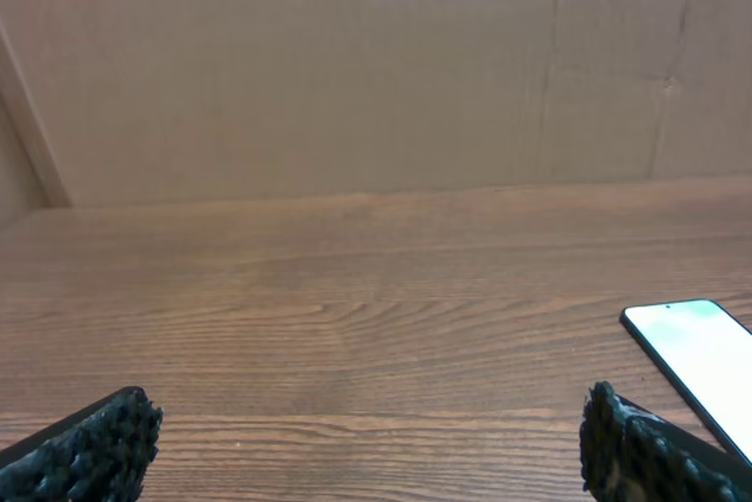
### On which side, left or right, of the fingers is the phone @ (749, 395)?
right

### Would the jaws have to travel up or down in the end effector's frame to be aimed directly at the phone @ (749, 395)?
down

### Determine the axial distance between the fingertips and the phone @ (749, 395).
roughly 0.142m

